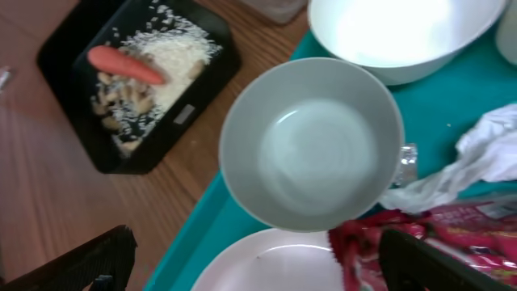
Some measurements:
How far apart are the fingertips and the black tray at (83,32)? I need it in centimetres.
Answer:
42.5
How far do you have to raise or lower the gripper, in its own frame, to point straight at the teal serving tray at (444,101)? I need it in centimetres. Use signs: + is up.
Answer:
2.1
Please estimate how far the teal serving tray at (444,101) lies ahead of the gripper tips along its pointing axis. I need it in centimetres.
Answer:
11.3
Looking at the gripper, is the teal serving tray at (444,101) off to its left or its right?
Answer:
right
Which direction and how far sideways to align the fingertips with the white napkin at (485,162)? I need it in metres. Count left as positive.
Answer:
-0.119
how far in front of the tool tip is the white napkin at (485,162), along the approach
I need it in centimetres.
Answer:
4.8
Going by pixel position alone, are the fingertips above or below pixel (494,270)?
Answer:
above
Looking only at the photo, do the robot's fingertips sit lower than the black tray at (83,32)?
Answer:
yes
